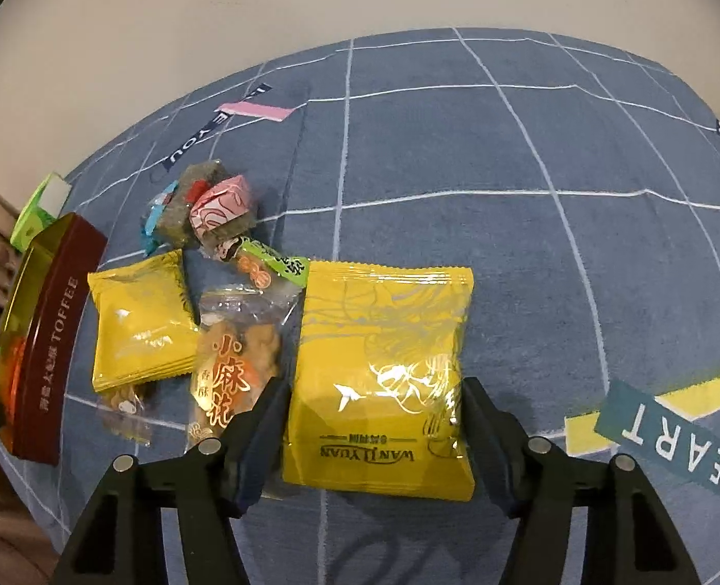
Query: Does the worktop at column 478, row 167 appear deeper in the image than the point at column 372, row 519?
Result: Yes.
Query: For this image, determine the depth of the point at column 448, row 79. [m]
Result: Approx. 0.220 metres.
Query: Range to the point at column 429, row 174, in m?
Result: Approx. 0.175 metres.
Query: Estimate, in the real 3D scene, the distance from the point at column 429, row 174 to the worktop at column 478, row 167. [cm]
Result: Approx. 3.0 centimetres.
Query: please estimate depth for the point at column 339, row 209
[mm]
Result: Approx. 177 millimetres.
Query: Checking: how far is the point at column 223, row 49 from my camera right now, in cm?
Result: Approx. 30.8 centimetres.
